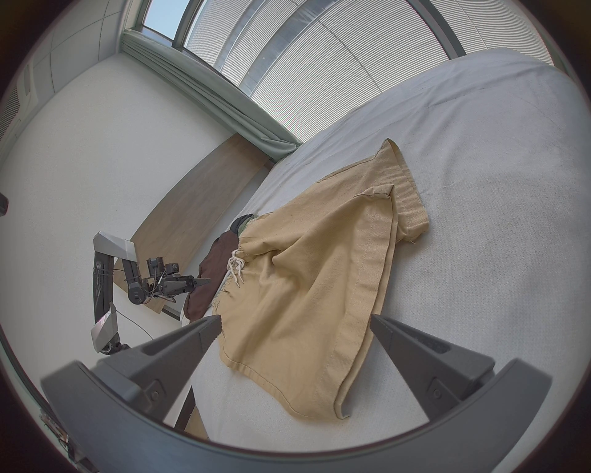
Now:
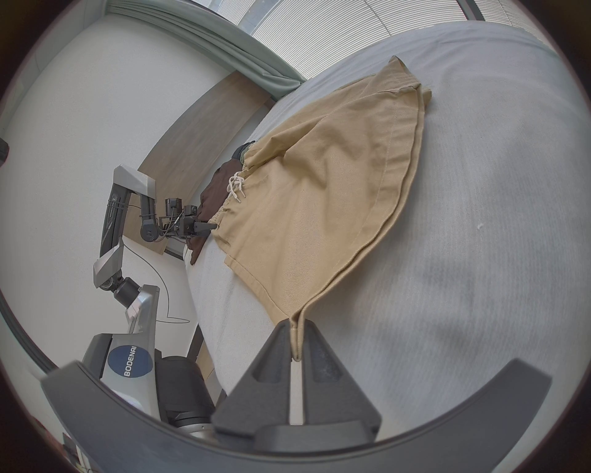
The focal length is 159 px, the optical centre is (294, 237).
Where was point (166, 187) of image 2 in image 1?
[167, 247]
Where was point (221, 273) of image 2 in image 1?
[217, 370]
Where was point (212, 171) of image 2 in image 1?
[211, 238]
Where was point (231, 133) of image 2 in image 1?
[231, 196]
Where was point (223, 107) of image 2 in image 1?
[225, 169]
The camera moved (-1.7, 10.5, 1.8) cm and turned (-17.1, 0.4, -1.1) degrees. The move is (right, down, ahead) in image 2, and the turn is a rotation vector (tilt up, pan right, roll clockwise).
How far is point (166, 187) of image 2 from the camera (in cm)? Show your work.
Match in image 1: (167, 247)
Lens distortion: too large to triangulate
Depth by eye ≈ 78.0 cm
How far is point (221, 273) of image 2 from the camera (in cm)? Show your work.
Match in image 1: (217, 370)
Lens distortion: too large to triangulate
Depth by eye ≈ 27.4 cm
